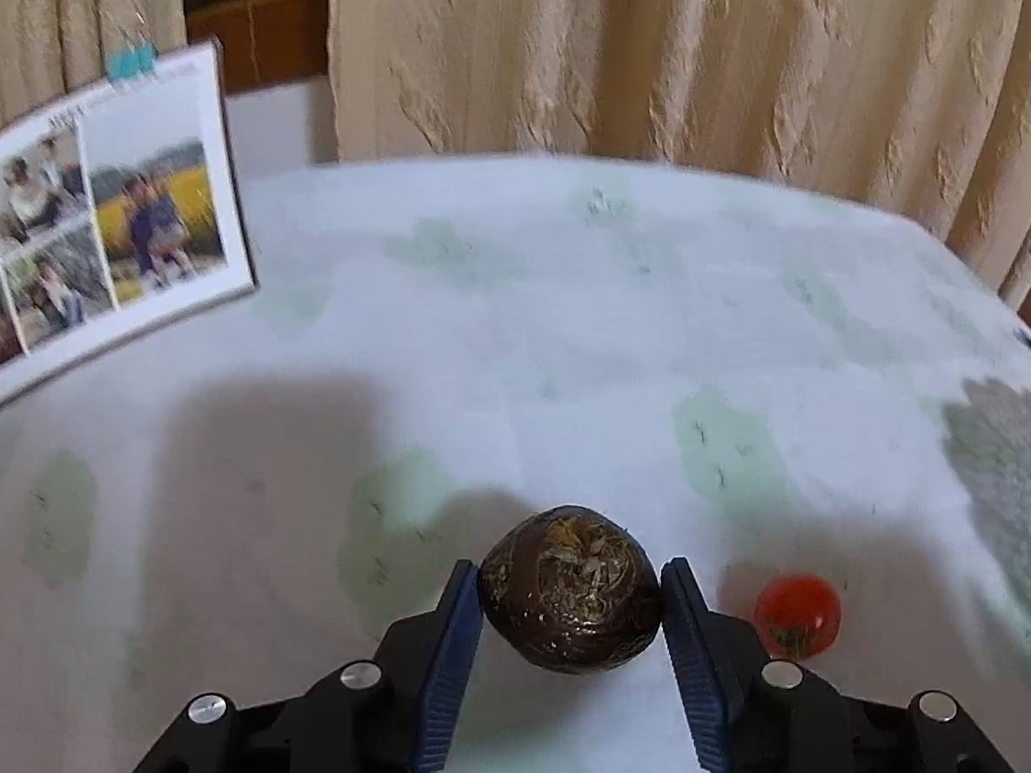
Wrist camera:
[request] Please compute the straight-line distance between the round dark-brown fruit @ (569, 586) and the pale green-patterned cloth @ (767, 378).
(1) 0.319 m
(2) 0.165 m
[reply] (2)
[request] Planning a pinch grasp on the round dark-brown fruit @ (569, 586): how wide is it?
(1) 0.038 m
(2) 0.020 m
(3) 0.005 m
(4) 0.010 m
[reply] (1)
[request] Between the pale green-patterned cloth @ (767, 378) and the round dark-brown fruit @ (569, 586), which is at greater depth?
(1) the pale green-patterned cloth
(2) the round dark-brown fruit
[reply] (1)
